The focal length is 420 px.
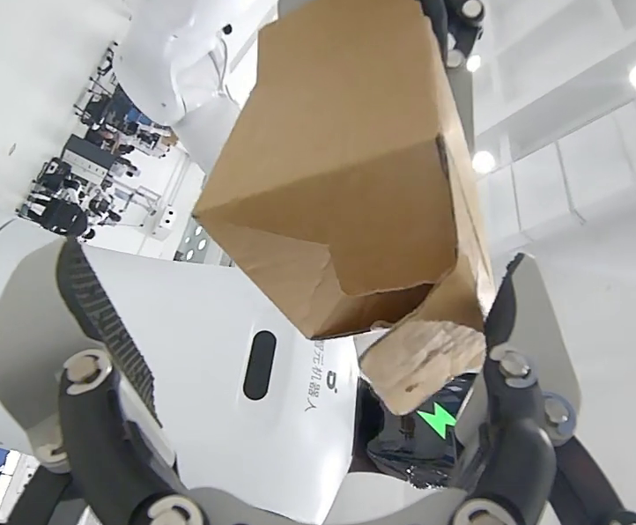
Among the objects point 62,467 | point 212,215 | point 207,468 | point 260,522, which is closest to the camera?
point 260,522

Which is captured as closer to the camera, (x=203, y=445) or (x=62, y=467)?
(x=62, y=467)

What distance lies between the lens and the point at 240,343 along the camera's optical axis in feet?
1.401

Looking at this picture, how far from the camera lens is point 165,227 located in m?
6.754

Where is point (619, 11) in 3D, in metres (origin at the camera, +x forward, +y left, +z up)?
(4.597, -3.532, 2.947)

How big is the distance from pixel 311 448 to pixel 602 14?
20.695 feet

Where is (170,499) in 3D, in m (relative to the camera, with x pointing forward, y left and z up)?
(0.064, 0.022, -0.036)

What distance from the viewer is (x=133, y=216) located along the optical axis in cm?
647.7

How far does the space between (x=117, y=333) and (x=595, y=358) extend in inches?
185.52

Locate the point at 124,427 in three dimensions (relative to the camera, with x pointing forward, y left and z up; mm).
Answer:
(76, 35, -30)

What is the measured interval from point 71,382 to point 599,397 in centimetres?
469.4

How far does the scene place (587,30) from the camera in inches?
190.06

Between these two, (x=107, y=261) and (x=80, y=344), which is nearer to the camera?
(x=80, y=344)

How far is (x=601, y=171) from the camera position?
422.8 centimetres

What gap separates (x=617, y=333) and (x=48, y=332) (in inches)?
184.89

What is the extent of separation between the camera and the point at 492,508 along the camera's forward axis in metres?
0.061

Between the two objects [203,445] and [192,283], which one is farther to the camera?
[192,283]

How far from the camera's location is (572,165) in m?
4.494

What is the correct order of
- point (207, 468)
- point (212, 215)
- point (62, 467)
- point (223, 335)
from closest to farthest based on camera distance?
1. point (62, 467)
2. point (212, 215)
3. point (207, 468)
4. point (223, 335)

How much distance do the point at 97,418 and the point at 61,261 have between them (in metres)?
0.039

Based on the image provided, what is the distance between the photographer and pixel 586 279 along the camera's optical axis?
412.0 centimetres

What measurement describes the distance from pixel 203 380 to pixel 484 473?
0.365 meters

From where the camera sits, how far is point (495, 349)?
9.2cm
